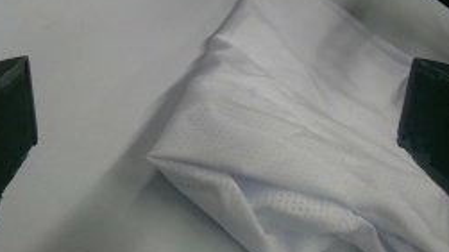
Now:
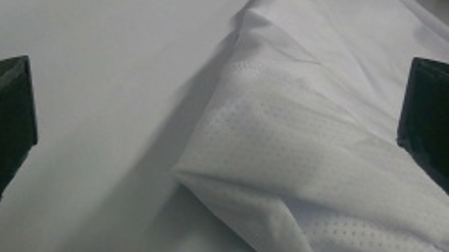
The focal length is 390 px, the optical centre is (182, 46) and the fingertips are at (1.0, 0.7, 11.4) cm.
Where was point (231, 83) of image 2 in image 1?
[194, 91]
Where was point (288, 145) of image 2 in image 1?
[236, 136]
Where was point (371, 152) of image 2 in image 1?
[303, 141]
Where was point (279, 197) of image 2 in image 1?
[229, 174]
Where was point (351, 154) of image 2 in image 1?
[286, 142]
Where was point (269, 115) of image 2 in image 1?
[222, 114]
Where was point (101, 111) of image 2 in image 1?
[91, 118]
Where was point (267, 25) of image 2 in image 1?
[229, 48]
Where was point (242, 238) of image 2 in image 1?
[203, 210]
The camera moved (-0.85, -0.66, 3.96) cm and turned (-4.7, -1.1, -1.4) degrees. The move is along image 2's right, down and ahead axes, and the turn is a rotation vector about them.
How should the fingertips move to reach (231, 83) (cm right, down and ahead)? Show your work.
Same point in image 1: (194, 91)
Lens distortion: small
Corrected for the turn = (194, 91) rotated by (4.7, 1.1, 1.4) degrees = (201, 59)
Parallax in x = 201 - 231 = -30 px
Pixels from centre = 201 - 182 = 19 px
Depth = (focal length * move right - pixels from centre * move ahead) / parallax = (390 * (-0.85) - 19 * 3.96) / (-30) = (-331.5 - 75.24) / (-30) = -406.74 / (-30) = 13.6 cm
Right of the camera = (x - centre x) * depth / focal length = (231 - 182) * 13.6 / 390 = 1.7 cm
Down from the camera = (y - centre y) * depth / focal length = (83 - 46) * 13.6 / 390 = 1.3 cm
Offset = (right, down, depth) - fingertips = (1.7, 1.3, 13.6) - (1.0, 0.7, 11.4) = (0.7, 0.6, 2.2) cm
Would the fingertips close on that exact spot? no
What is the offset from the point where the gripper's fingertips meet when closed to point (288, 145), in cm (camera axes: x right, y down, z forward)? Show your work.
Same point in image 1: (236, 136)
Lens distortion: small
Corrected for the turn = (236, 136) rotated by (4.7, 1.1, 1.4) degrees = (241, 104)
Parallax in x = 241 - 288 = -47 px
Pixels from centre = 241 - 182 = 59 px
Depth = (focal length * move right - pixels from centre * move ahead) / parallax = (390 * (-0.85) - 59 * 3.96) / (-47) = (-331.5 - 233.64) / (-47) = -565.14 / (-47) = 12.0 cm
Right of the camera = (x - centre x) * depth / focal length = (288 - 182) * 12.0 / 390 = 3.3 cm
Down from the camera = (y - centre y) * depth / focal length = (145 - 46) * 12.0 / 390 = 3.0 cm
Offset = (right, down, depth) - fingertips = (3.3, 3.0, 12.0) - (1.0, 0.7, 11.4) = (2.3, 2.3, 0.6) cm
Would the fingertips close on that exact spot? no
